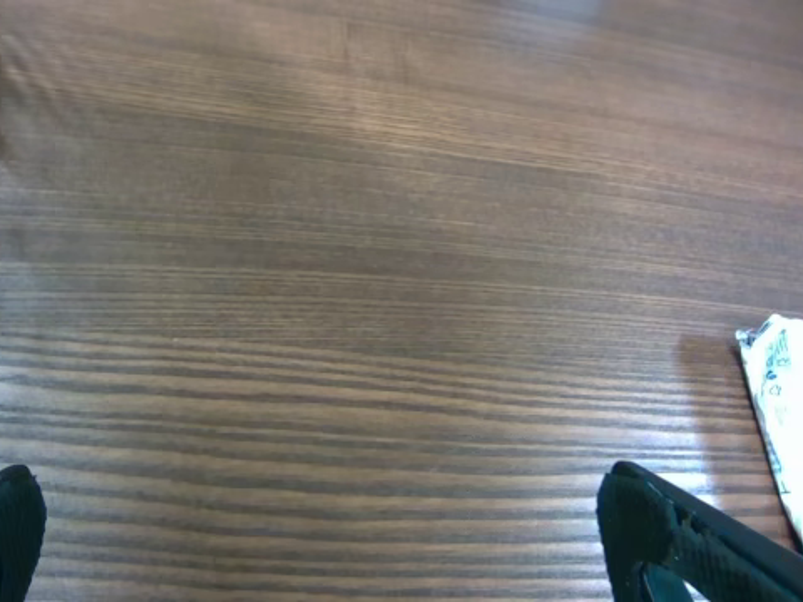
do i go right to grab the white packet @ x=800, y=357? Write 1 for yes and 0 for no.

1

Along the direction of approach, how far does the white packet lie ahead of the tips in cm?

13.7 cm.

